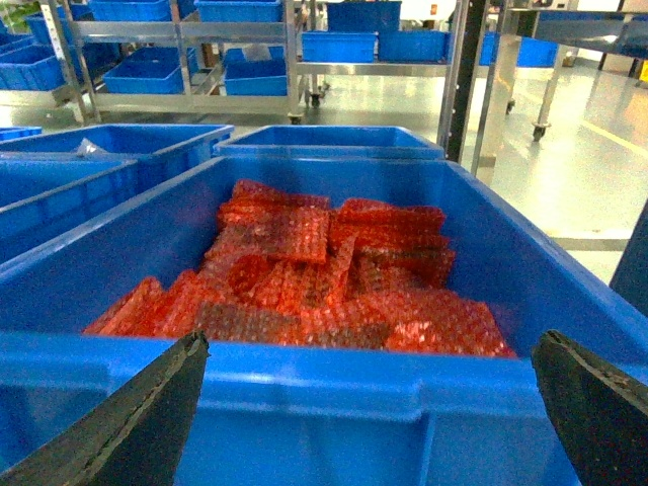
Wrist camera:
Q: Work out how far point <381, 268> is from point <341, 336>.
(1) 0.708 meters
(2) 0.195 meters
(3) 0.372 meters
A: 2
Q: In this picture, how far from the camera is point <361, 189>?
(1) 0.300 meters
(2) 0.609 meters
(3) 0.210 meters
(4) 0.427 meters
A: 2
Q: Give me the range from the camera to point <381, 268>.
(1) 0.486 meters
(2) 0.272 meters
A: 1
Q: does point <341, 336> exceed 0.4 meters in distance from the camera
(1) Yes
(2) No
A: 2
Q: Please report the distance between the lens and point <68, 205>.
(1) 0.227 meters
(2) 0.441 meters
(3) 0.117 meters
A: 2
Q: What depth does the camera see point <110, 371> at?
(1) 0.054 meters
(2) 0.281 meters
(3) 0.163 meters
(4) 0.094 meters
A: 3
